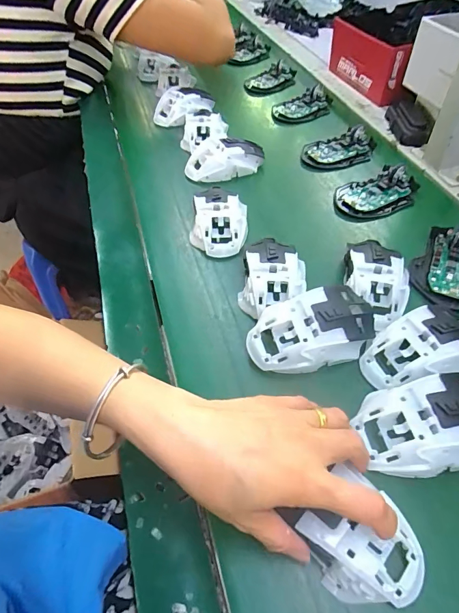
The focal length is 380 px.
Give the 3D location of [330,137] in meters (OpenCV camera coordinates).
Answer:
(0.153, -0.257, 0.577)

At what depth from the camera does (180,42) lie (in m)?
0.730

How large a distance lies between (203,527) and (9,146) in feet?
2.506

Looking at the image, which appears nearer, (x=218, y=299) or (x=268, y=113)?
(x=218, y=299)

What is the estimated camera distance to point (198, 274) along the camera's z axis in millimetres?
423

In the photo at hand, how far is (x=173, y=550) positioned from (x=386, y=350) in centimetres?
22.7

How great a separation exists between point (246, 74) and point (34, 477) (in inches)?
35.48

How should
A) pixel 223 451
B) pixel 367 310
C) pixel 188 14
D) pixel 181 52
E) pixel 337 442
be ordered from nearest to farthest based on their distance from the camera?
pixel 223 451 → pixel 337 442 → pixel 367 310 → pixel 188 14 → pixel 181 52

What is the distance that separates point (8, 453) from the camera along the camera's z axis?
76.1 cm

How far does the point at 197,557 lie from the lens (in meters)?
0.253

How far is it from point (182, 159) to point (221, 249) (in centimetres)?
25.0

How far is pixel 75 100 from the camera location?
2.288ft

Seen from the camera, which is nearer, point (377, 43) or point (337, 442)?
point (337, 442)

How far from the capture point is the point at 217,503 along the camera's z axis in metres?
0.215

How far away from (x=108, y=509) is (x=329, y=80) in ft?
2.724

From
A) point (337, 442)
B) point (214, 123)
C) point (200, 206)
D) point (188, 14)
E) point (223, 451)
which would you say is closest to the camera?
point (223, 451)

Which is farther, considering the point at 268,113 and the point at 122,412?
the point at 268,113

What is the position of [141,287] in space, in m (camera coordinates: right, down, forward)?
(-0.095, -0.021, 0.407)

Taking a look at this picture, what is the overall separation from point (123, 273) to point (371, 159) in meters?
0.401

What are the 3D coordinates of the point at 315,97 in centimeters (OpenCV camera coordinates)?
(15.0, -36.2, 66.0)

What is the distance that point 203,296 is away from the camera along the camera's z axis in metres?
0.401

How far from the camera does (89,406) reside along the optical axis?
0.248 m

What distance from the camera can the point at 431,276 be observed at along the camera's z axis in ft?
1.305
